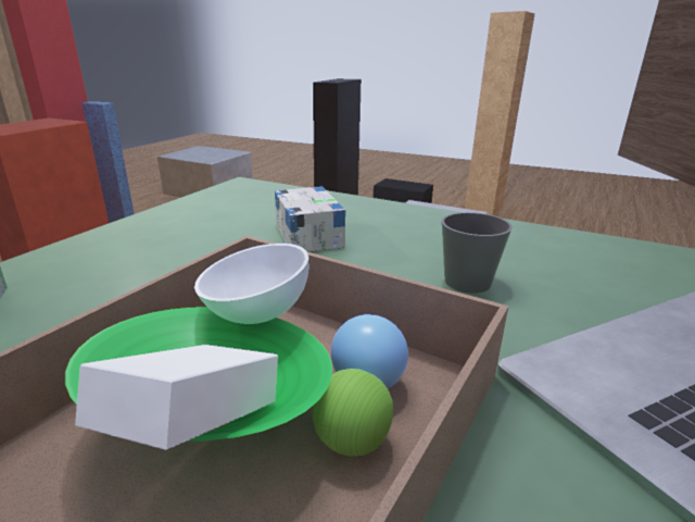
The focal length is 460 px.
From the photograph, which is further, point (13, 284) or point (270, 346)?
point (13, 284)

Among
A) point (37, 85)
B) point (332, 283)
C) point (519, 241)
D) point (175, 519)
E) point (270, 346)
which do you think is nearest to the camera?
point (175, 519)

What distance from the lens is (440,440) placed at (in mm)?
288

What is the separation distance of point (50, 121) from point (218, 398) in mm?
2117

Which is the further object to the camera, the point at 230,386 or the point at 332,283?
the point at 332,283

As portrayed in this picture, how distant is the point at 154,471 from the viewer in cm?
31.9

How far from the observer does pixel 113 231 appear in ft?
2.450

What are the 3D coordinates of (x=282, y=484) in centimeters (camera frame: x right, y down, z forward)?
(-4.6, 15.6, 31.6)

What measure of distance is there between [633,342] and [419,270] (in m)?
0.250

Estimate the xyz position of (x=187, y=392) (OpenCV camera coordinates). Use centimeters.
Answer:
(-8.1, 6.6, 22.2)

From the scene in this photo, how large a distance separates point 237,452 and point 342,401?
9.6cm

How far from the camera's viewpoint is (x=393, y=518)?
233 millimetres

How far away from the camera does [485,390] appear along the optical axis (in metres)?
0.407

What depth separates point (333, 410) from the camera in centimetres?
31.4

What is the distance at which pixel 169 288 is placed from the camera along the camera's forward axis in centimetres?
44.6

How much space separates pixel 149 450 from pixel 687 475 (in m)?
0.380

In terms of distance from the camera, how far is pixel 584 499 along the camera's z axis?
323mm
